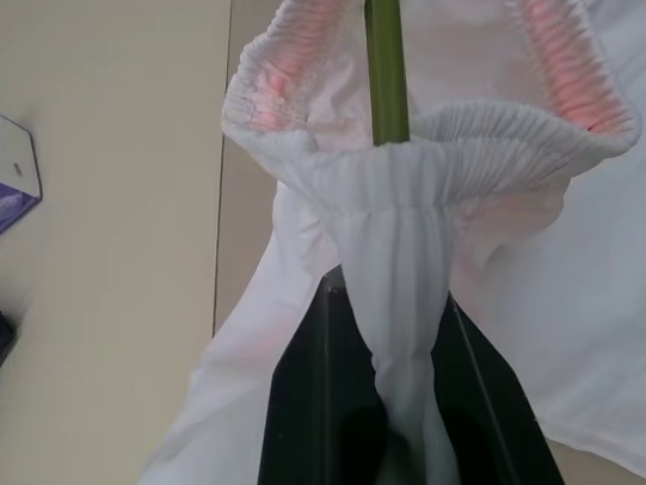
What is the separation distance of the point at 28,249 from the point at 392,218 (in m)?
0.40

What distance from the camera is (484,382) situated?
0.06m

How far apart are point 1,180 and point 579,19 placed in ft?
1.31

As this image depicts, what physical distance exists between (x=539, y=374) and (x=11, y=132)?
0.43m

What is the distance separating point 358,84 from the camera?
0.12 m

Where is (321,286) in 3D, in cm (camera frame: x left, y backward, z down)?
(0.0, -7.4, 0.7)

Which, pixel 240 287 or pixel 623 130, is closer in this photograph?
pixel 623 130

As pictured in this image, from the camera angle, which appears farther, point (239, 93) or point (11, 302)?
point (11, 302)

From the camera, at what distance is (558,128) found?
0.07 m

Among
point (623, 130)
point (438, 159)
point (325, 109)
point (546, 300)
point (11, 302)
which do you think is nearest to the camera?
point (438, 159)

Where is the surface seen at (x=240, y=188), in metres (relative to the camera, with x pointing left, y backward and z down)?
(0.049, -0.284, -0.033)

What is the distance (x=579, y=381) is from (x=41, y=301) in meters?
0.35

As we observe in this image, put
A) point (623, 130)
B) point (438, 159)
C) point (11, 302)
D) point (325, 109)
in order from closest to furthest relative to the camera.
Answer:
1. point (438, 159)
2. point (623, 130)
3. point (325, 109)
4. point (11, 302)

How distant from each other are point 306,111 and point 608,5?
0.20 meters

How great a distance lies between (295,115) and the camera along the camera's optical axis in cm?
11.1

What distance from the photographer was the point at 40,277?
0.36 metres

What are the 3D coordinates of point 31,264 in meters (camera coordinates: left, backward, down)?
(0.226, -0.364, 0.017)

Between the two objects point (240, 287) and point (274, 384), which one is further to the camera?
point (240, 287)

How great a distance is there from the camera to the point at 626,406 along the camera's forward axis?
6.96 inches

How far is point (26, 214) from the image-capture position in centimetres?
38.7

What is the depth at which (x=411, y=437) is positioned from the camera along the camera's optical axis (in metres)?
0.06

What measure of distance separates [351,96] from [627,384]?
15.7 centimetres

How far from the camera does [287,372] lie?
2.45 inches
